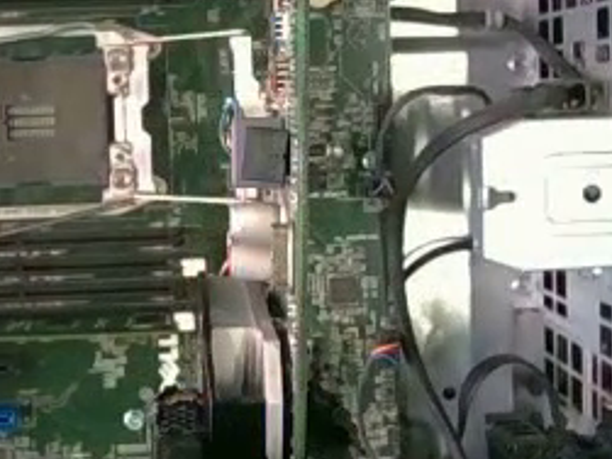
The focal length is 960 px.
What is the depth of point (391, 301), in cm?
38.6
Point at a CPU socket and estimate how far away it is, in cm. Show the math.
Location: (30, 111)
Edge pixels: (23, 27), (31, 214)
Size in pixels = √((31 - 23)² + (214 - 27)²) = 187 px
True size ≈ 7.3 cm
Depth = focal length · true size / size in pixels = 960 · 7.3 / 187 = 37.5 cm
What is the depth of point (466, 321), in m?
0.41
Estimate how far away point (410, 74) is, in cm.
39.5
